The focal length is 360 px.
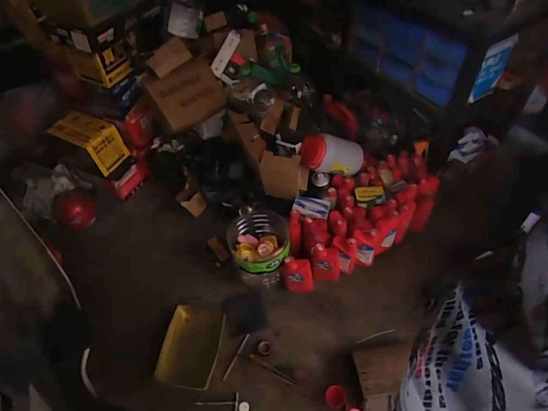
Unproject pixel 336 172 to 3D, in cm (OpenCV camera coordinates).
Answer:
(33.3, -17.5, 189.4)

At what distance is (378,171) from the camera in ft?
6.214

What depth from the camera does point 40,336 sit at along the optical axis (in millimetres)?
1218

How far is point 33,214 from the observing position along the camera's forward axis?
2.037 metres

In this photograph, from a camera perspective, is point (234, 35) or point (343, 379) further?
point (234, 35)

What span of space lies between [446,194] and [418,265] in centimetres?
41.4

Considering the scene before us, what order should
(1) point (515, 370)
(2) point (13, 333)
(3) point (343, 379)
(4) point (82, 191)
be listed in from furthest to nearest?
(4) point (82, 191), (3) point (343, 379), (2) point (13, 333), (1) point (515, 370)

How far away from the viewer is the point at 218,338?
158.1 centimetres

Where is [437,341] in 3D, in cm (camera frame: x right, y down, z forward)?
(17.0, 14.3, 37.2)

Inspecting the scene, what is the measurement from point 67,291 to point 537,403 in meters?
1.598

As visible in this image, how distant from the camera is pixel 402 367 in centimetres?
130.8

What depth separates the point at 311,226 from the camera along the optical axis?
165.4 cm

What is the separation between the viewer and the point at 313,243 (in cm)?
164.7

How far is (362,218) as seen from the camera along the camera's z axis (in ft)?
5.599

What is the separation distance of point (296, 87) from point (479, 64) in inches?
44.31

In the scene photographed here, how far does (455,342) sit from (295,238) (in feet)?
4.406

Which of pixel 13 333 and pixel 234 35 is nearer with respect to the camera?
pixel 13 333

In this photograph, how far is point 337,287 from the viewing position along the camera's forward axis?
5.771 feet

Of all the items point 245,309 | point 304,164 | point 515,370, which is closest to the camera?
point 515,370

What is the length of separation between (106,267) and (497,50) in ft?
7.573

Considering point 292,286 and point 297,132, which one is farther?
point 297,132

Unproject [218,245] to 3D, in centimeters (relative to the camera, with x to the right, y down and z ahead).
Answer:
(-27.6, 19.8, 176.9)

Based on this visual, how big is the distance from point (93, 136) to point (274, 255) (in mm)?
1318
